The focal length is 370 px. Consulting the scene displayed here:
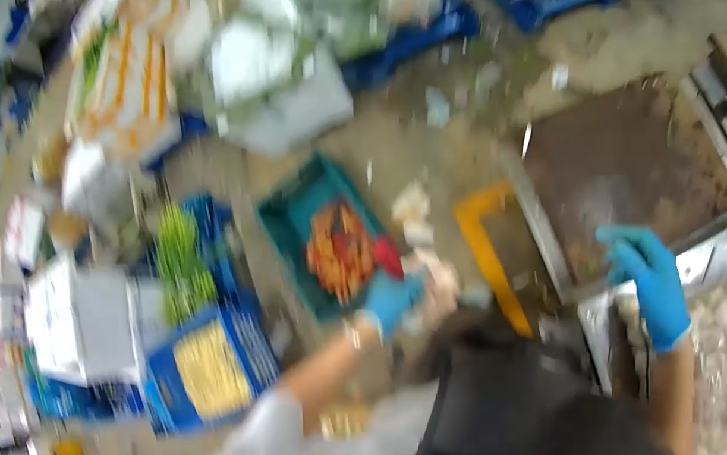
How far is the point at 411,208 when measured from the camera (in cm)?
154.4

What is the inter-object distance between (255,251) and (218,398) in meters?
0.765

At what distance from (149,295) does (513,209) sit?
170.8 cm

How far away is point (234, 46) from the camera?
1302 mm

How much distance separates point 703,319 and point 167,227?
208.8 cm

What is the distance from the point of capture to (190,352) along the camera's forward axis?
1562 mm

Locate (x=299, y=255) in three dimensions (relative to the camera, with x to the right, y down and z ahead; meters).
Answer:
(-0.288, 0.126, 1.636)

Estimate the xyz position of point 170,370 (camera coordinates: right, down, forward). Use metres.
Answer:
(-0.953, 0.659, 1.499)

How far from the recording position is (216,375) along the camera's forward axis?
4.940 ft

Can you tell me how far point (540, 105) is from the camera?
1.413 m

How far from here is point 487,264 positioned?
138.7cm

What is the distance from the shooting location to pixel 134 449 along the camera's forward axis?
2.033m

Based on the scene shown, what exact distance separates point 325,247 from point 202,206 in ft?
2.297

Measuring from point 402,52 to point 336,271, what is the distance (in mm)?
1095

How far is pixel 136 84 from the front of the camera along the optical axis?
5.705 feet

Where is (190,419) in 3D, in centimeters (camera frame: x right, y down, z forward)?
(-85.4, 88.8, 143.6)

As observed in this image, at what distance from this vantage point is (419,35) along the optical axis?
5.370 feet
